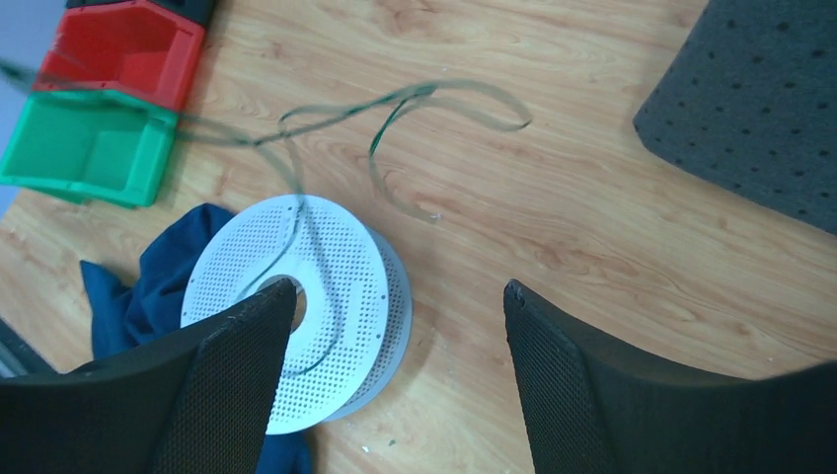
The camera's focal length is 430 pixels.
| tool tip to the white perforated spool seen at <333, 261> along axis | 130mm. |
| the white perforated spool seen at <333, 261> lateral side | Left. |
